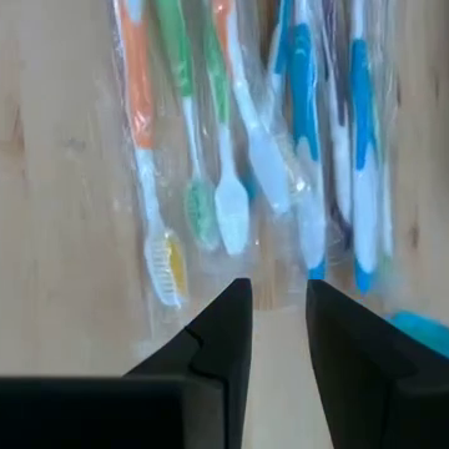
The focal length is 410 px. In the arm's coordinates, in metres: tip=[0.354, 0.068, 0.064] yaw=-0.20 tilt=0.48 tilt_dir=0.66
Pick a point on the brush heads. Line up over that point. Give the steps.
Brush heads: pixel (230, 225)
Where the gripper would land: (208, 266)
Error right in the picture ≈ 0.010 m
Error up in the picture ≈ 0.018 m
Picture right, in the arm's axes = (cos(yaw), sin(yaw)) = (cos(-0.20), sin(-0.20)) = (0.980, -0.199)
Picture up, in the arm's axes = (-sin(yaw), cos(yaw)) = (0.199, 0.980)
Move = error right · picture right + error up · picture up = 0.010 · (0.980, -0.199) + 0.018 · (0.199, 0.980) = (0.013, 0.016) m
Target = tip + move = (0.354, 0.068) + (0.013, 0.016) = (0.367, 0.084) m
Distance to move = √(0.013² + 0.016²) = 0.021 m
Lined up before the move (within 0.02 m)? 0.021 ≥ 0.02, so no
